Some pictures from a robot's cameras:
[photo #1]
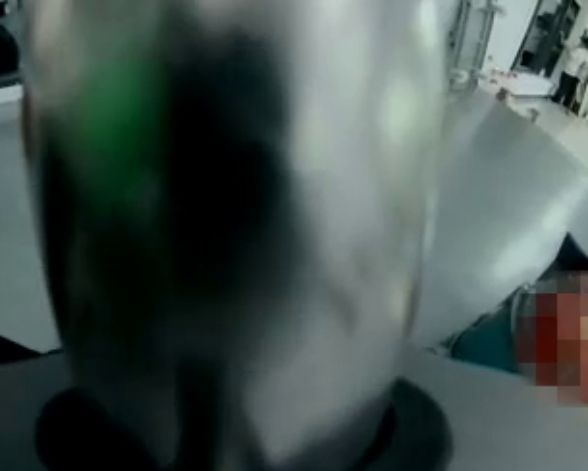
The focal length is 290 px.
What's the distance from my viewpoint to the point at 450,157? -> Approx. 166 cm
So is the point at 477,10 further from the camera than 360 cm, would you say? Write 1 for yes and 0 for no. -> 0
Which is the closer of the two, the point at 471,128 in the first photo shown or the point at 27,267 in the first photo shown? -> The point at 27,267 in the first photo shown
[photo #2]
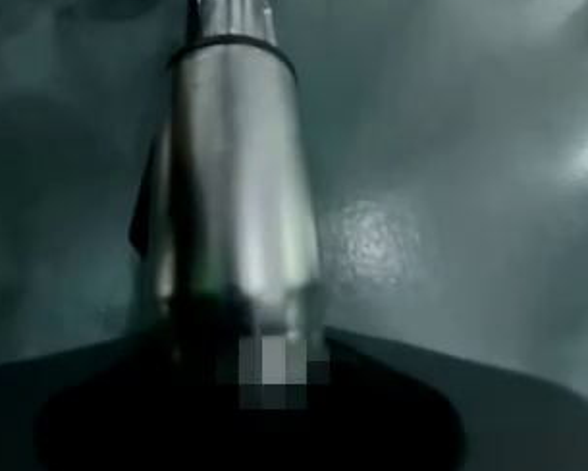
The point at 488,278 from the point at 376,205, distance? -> Approx. 8 cm
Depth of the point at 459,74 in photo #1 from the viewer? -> Approx. 247 cm
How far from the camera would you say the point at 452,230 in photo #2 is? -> Approx. 15 cm
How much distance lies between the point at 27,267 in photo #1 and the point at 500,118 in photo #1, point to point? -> Approx. 356 cm
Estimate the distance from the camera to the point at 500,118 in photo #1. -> Approx. 245 cm
